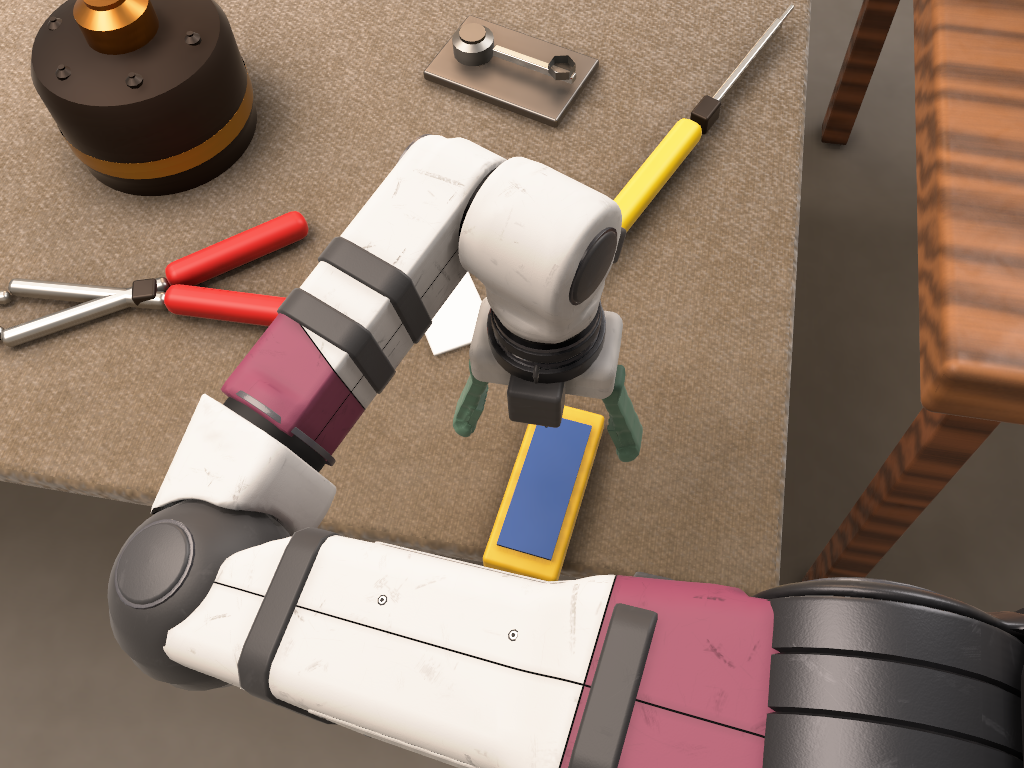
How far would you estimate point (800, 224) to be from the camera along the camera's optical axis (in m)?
1.855

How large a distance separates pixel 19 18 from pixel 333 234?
0.504 m

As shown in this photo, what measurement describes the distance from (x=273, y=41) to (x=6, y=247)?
359 millimetres

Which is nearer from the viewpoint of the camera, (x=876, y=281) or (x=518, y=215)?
(x=518, y=215)

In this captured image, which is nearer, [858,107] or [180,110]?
[180,110]

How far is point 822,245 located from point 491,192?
1480mm

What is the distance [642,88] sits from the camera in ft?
3.366

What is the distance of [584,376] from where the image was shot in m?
0.571

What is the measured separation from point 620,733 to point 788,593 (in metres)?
0.071

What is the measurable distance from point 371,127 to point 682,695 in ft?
2.670

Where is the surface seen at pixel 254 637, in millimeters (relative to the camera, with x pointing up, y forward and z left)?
(-101, 388, 102)

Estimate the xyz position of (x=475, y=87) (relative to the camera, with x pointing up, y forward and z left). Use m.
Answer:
(0.309, 1.019, 0.038)

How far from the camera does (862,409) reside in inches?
65.28

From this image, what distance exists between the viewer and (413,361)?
87.2 cm

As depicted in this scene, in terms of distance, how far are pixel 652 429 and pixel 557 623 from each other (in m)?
0.500

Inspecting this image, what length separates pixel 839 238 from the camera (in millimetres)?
1836

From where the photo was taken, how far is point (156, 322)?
2.960 ft

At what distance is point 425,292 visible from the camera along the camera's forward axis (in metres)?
0.504

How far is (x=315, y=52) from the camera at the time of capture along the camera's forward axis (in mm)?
1070

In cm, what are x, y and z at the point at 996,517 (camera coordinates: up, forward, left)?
(-21.2, 155.6, -77.1)

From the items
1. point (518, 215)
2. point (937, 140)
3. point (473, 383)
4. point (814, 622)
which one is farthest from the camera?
point (937, 140)

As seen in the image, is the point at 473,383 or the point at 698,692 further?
the point at 473,383

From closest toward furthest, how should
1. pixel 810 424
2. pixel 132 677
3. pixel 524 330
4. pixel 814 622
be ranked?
pixel 814 622 < pixel 524 330 < pixel 132 677 < pixel 810 424
